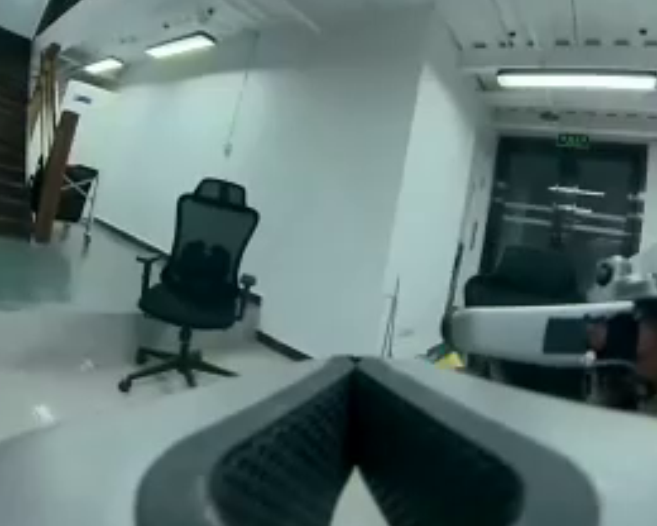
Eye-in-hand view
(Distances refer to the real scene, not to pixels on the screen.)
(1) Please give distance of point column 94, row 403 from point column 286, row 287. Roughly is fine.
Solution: 1.7 m
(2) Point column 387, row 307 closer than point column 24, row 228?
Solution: Yes
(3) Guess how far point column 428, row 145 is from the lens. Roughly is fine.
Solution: 2.8 m
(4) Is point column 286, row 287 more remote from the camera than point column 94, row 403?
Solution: Yes
